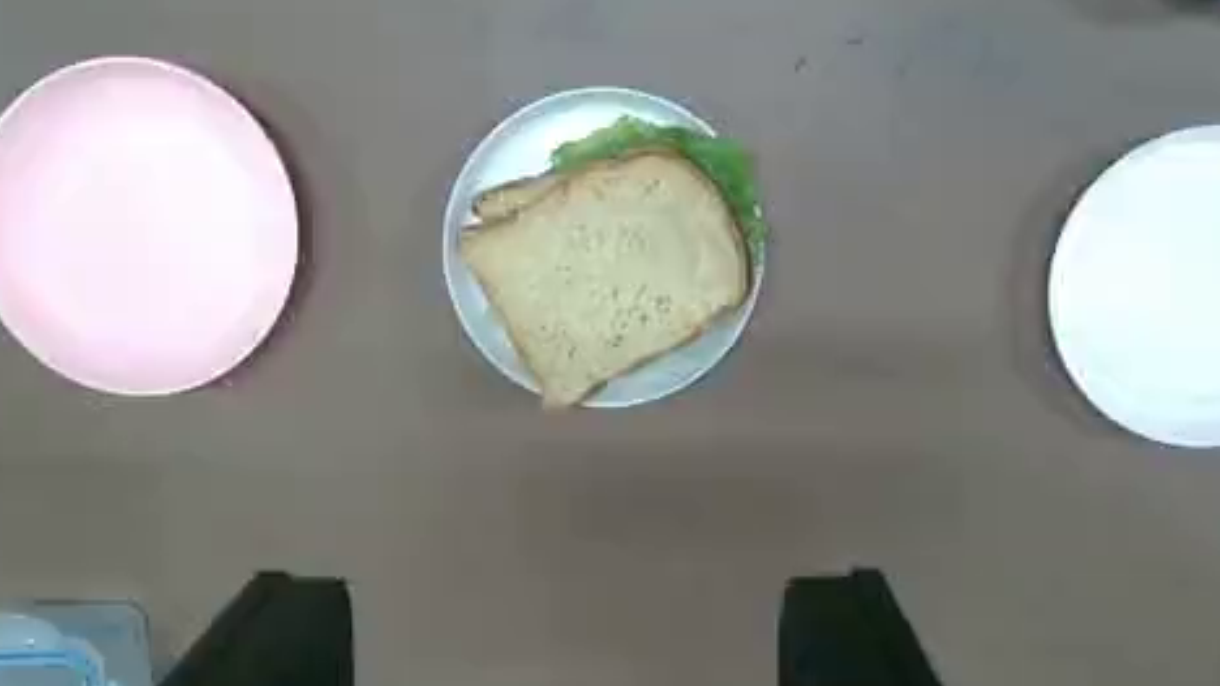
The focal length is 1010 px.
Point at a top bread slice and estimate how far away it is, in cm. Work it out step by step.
Position in the image: (624, 262)
Edges: (504, 325), (723, 203)
Apparent size = √((723 − 504)² + (325 − 203)²) = 251 px
Actual size ≈ 13.6 cm
Distance from the camera = focal length × actual size ÷ apparent size = 1010 × 13.6 ÷ 251 = 54.7 cm
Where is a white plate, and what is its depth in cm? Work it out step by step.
Position in the image: (1216, 264)
Edges: (1213, 126), (1213, 444)
Apparent size = 444 − 126 = 318 px
Actual size ≈ 18.4 cm
Distance from the camera = focal length × actual size ÷ apparent size = 1010 × 18.4 ÷ 318 = 58.4 cm
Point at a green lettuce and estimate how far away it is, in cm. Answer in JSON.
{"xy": [728, 165], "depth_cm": 56.2}
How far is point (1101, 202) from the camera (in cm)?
57.2
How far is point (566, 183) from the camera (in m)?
0.53
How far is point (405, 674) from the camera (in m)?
0.64
